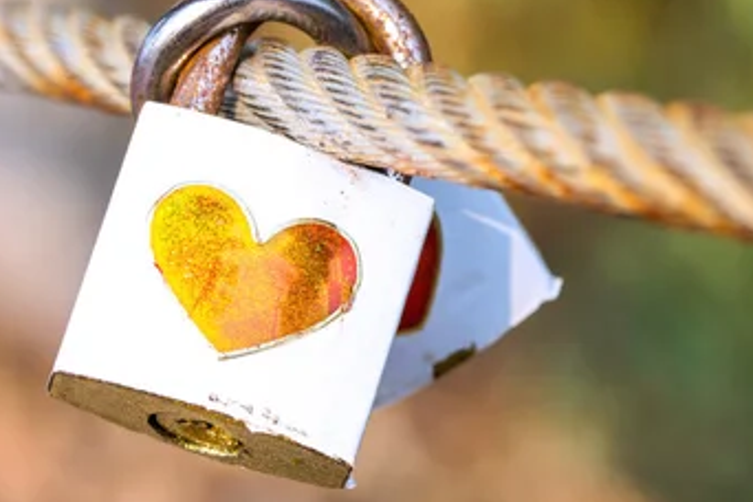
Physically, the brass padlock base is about 3.8 cm in length.
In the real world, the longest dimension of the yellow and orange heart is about 2.5 cm.
